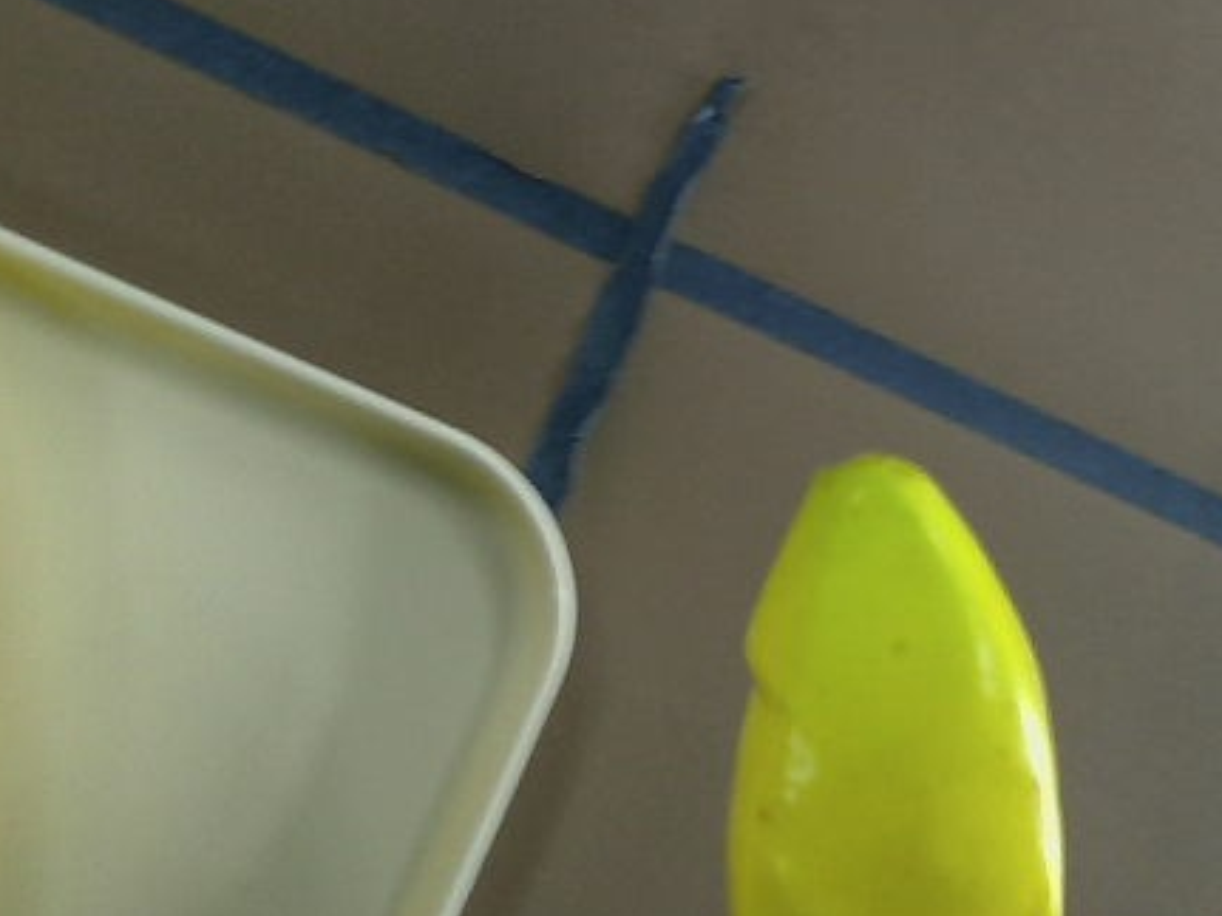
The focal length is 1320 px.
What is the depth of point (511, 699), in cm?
24.1
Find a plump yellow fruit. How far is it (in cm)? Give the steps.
Pixel: (894, 826)
Edges: (738, 772), (1053, 772)
Span in the image = 1053 - 738 = 315 px
True span ≈ 3.3 cm
Distance from the camera = focal length × true span / span in the image = 1320 × 3.3 / 315 = 13.8 cm
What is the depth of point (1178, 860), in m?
0.279
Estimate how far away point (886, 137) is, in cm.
26.3
